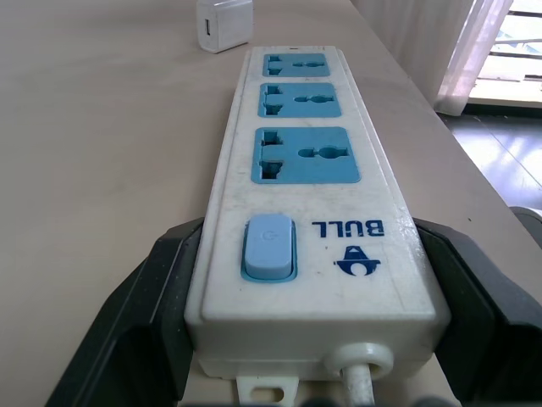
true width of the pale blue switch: 1.0 cm
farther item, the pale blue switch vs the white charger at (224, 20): The white charger
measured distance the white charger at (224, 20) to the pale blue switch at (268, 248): 22.6 cm
